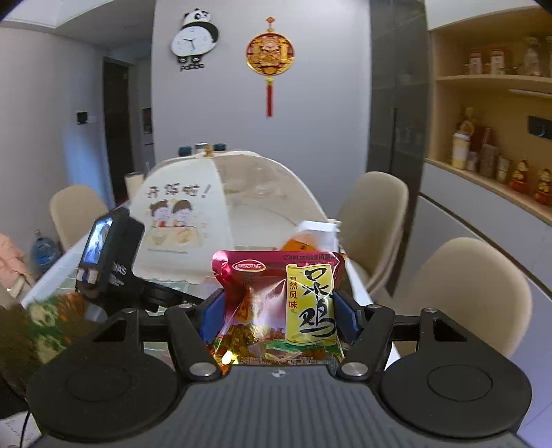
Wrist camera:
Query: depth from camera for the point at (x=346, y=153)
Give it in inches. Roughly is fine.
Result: The camera is 80 in from the point at (x=346, y=153).
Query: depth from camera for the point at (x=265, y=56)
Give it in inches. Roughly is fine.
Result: The camera is 65 in from the point at (x=265, y=56).
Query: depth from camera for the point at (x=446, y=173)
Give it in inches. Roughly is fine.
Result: The camera is 42 in from the point at (x=446, y=173).
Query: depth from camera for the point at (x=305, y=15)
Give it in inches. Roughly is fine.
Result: The camera is 59 in from the point at (x=305, y=15).
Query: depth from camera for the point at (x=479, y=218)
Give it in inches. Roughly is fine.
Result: The camera is 33 in from the point at (x=479, y=218).
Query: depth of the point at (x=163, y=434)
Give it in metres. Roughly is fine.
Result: Roughly 0.03 m from the viewpoint.
